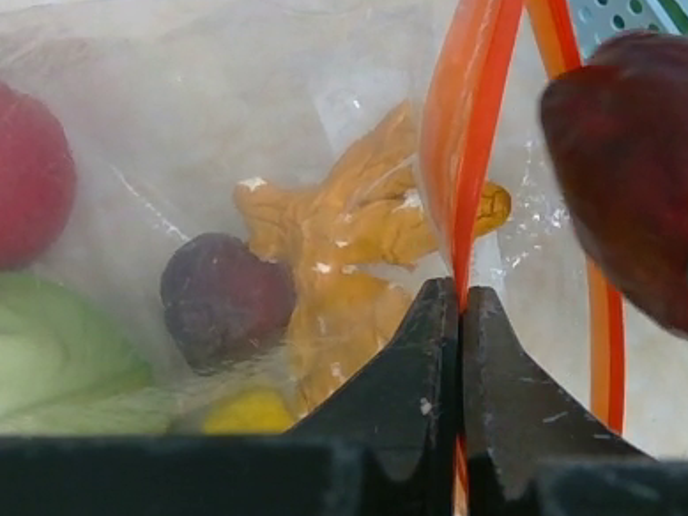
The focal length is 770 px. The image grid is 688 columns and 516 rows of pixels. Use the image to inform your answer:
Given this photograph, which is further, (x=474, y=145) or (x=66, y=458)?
(x=474, y=145)

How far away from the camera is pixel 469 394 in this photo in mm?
92

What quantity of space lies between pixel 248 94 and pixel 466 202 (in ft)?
0.780

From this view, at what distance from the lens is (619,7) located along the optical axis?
13.71 inches

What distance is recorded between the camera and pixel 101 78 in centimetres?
34.1

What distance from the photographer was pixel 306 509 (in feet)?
0.112

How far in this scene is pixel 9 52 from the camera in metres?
0.334

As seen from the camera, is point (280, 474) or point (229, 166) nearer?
point (280, 474)

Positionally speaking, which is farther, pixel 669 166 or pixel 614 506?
pixel 669 166

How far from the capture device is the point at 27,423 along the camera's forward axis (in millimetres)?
218

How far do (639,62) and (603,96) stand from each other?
1.3cm

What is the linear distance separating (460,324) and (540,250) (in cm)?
26.5

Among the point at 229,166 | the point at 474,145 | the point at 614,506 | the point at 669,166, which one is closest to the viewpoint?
the point at 614,506

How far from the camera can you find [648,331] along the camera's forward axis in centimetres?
37.6

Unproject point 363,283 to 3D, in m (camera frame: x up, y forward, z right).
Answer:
(-0.008, 0.260, 0.007)

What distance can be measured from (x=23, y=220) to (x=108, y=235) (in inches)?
1.92

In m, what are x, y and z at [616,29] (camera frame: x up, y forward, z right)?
(0.114, 0.359, 0.135)

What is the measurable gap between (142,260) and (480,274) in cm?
15.0

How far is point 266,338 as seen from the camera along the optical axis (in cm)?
28.9

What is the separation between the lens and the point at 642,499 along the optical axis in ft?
0.104

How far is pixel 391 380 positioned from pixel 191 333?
0.211 meters

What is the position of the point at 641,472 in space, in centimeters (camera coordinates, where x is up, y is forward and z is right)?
(-0.9, 3.3, 1.3)

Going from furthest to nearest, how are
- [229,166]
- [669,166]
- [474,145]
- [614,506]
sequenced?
[229,166], [669,166], [474,145], [614,506]
